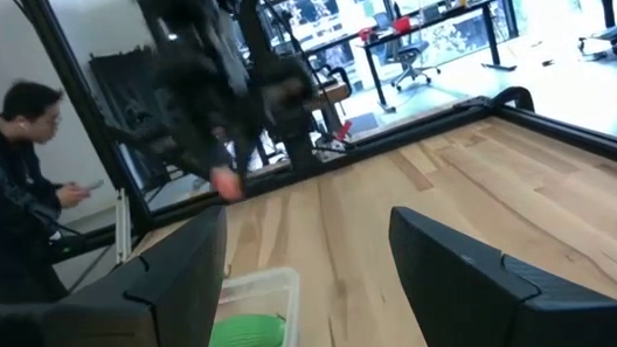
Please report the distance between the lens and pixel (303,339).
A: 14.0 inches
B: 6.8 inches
A
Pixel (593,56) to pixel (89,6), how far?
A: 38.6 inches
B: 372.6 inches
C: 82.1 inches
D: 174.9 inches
D
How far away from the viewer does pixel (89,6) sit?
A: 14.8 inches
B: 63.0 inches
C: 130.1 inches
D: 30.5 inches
C
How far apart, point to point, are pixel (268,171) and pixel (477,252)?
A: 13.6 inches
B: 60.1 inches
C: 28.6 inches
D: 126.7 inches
C
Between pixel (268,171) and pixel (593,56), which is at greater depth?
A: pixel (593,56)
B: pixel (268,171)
A
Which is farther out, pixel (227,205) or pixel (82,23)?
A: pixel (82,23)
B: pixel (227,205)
A
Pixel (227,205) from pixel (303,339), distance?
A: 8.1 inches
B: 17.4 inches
B
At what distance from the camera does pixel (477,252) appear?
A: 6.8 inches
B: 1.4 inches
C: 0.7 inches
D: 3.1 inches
D
